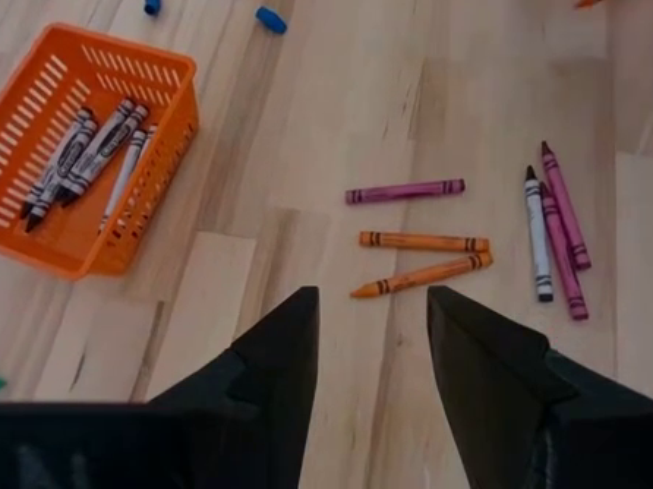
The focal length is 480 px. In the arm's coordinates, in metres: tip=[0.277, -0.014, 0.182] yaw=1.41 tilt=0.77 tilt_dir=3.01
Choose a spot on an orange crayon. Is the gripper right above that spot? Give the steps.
Orange crayon: pixel (409, 281)
Where the gripper would land: (368, 391)
Error right in the picture: about 0.027 m
Error up in the picture: about 0.065 m
Picture right, in the arm's axes = (cos(yaw), sin(yaw)) = (cos(1.41), sin(1.41)) = (0.160, 0.987)
Picture up, in the arm's axes = (-sin(yaw), cos(yaw)) = (-0.987, 0.160)
Move = error right * picture right + error up * picture up = 0.027 * (0.160, 0.987) + 0.065 * (-0.987, 0.160) = (-0.060, 0.037) m
New position = tip + move = (0.277, -0.014) + (-0.060, 0.037) = (0.217, 0.023) m
Distance to move = sqrt((-0.060)^2 + 0.037^2) = 0.070 m
Lined up (within 0.02 m)? 0.070 >= 0.02, so no
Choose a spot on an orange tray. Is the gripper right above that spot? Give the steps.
Orange tray: pixel (87, 69)
Where the gripper would land: (368, 391)
Error right in the picture: about -0.195 m
Error up in the picture: about 0.215 m
Picture right, in the arm's axes = (cos(yaw), sin(yaw)) = (cos(1.41), sin(1.41)) = (0.160, 0.987)
Picture up, in the arm's axes = (-sin(yaw), cos(yaw)) = (-0.987, 0.160)
Move = error right * picture right + error up * picture up = -0.195 * (0.160, 0.987) + 0.215 * (-0.987, 0.160) = (-0.243, -0.158) m
New position = tip + move = (0.277, -0.014) + (-0.243, -0.158) = (0.034, -0.172) m
Distance to move = sqrt((-0.243)^2 + (-0.158)^2) = 0.290 m
Lined up (within 0.02 m)? 0.290 >= 0.02, so no
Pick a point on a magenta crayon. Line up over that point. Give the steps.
Magenta crayon: pixel (551, 167)
Where the gripper would land: (368, 391)
Error right in the picture: about 0.126 m
Error up in the picture: about 0.141 m
Picture right, in the arm's axes = (cos(yaw), sin(yaw)) = (cos(1.41), sin(1.41)) = (0.160, 0.987)
Picture up, in the arm's axes = (-sin(yaw), cos(yaw)) = (-0.987, 0.160)
Move = error right * picture right + error up * picture up = 0.126 * (0.160, 0.987) + 0.141 * (-0.987, 0.160) = (-0.119, 0.147) m
New position = tip + move = (0.277, -0.014) + (-0.119, 0.147) = (0.158, 0.133) m
Distance to move = sqrt((-0.119)^2 + 0.147^2) = 0.189 m
Lined up before moving (within 0.02 m)? 0.189 >= 0.02, so no
